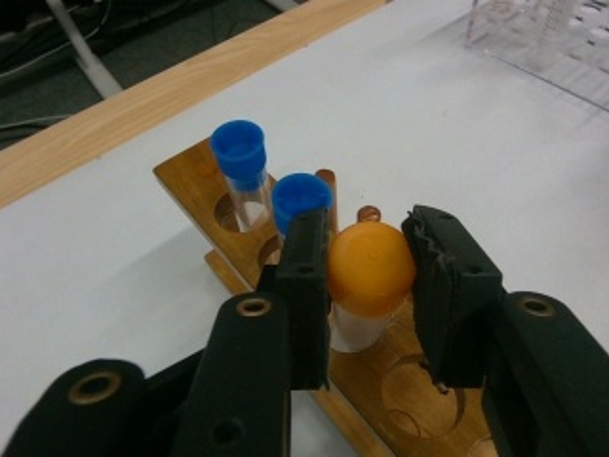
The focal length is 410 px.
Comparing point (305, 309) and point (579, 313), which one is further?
point (579, 313)

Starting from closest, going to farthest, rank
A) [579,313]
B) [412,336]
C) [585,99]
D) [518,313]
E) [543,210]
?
[518,313], [412,336], [579,313], [543,210], [585,99]

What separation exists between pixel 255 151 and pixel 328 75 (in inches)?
9.73

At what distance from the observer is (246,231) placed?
0.154 metres

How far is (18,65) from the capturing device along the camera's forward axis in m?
1.604

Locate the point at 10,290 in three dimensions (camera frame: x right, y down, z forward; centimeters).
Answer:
(-17.5, 3.7, 25.7)

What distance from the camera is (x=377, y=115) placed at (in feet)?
1.019

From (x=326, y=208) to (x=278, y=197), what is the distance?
0.47 inches

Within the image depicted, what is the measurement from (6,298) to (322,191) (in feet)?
0.796

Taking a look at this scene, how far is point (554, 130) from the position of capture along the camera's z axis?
0.281 m

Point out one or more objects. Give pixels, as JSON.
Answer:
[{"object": "orange-capped clear test tube", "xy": [366, 273]}]

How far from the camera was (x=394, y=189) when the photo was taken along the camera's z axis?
0.878 feet

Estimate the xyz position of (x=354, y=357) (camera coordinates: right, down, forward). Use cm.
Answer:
(1.5, 3.8, 12.2)

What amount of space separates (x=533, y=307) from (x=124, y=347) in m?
0.214

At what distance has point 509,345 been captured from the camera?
0.063 metres

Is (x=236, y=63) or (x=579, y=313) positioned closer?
(x=579, y=313)

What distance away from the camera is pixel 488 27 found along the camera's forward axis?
332 millimetres

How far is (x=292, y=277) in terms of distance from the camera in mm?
74
